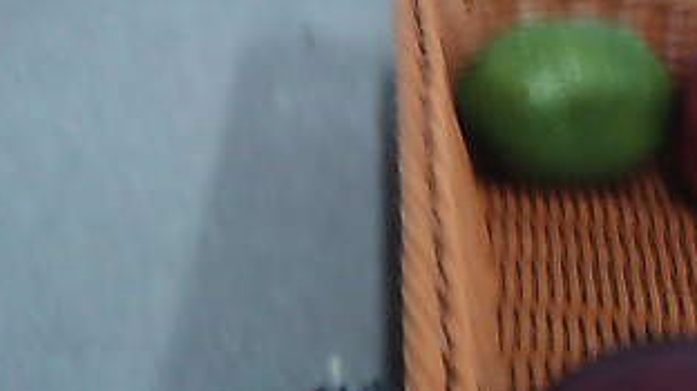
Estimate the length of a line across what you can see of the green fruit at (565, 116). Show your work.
Actual size ≈ 5.9 cm
Edge pixels: (565, 16), (565, 184)
Size in the image = 184 - 16 = 168 px
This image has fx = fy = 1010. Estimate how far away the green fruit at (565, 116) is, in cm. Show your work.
Depth = focal length × actual size / size in the image = 1010 × 5.9 / 168 = 35.5 cm
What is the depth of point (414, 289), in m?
0.227
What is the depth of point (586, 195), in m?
0.367
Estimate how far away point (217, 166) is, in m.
0.371
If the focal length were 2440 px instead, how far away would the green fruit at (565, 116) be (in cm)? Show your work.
Depth = focal length × actual size / size in the image = 2440 × 5.9 / 168 = 85.7 cm
